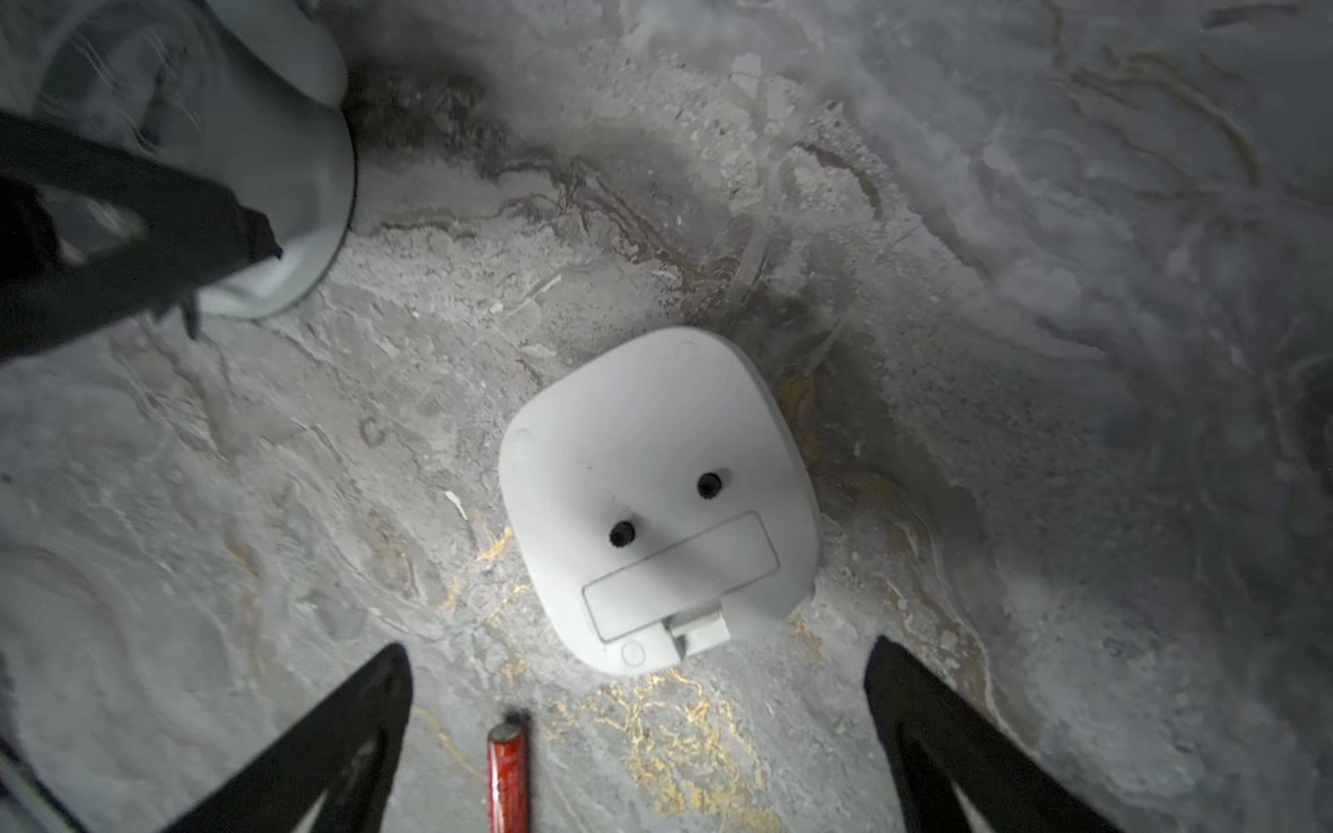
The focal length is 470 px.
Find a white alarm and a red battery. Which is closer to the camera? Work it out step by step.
White alarm: at (652, 498), depth ≈ 13.8 cm
Red battery: at (507, 772), depth ≈ 17.4 cm
Depths: 13.8 < 17.4
Closer to the camera: white alarm
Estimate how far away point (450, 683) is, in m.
0.19
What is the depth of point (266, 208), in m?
0.19
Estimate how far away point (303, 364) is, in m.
0.22
